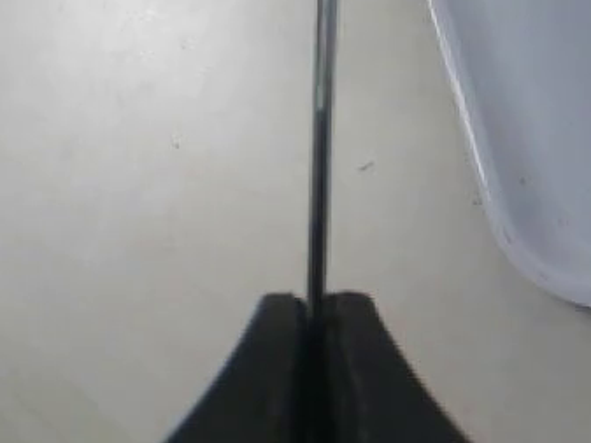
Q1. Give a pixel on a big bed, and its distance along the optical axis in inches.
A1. Not in view.

Q2. Is a skewer in the frame?
A2. Yes.

